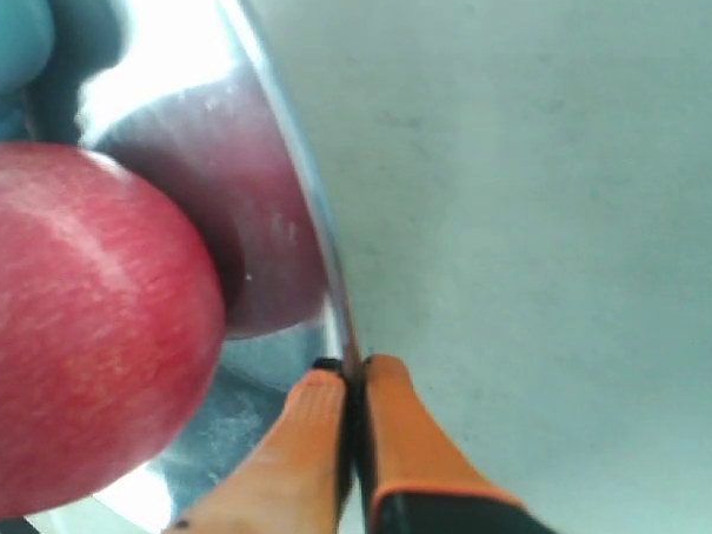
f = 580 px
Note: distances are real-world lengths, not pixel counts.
The segment joining the spot at pixel (597, 255) and the spot at pixel (589, 227) has a length of 0.8 centimetres.
Of the spot at pixel (158, 329) and the spot at pixel (597, 255), the lower depth value goes to the spot at pixel (158, 329).
The spot at pixel (507, 88) sits deeper in the scene than the spot at pixel (130, 274), by 4.6 centimetres.
The spot at pixel (589, 227) lies at roughly 15.4 centimetres from the camera.
Going straight from the spot at pixel (171, 248) to the spot at pixel (507, 88) covers 9.9 centimetres.
Given the spot at pixel (171, 248) and the spot at pixel (383, 214), the farther one from the lens is the spot at pixel (383, 214).
